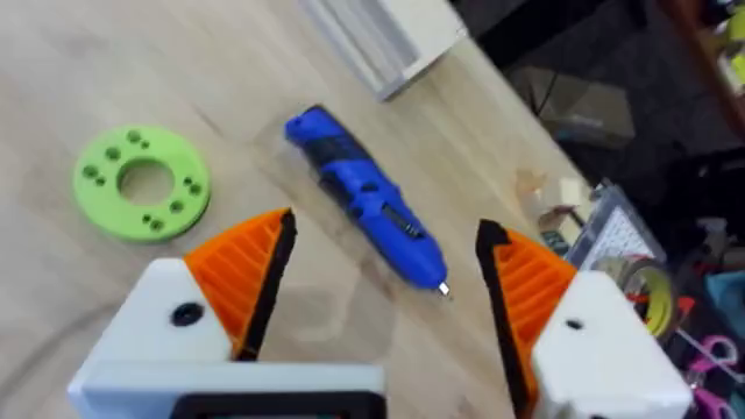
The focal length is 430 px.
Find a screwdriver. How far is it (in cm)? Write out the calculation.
Location: (367, 200)
Edges: (353, 219), (394, 183)
Size in the image = sqrt((394 - 353)^2 + (219 - 183)^2) = 55 px
Real size: about 5.0 cm
Distance = focal length * real size / size in the image = 430 * 5.0 / 55 = 39.1 cm
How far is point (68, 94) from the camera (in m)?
0.317
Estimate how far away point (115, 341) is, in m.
0.135
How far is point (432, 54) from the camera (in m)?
0.418
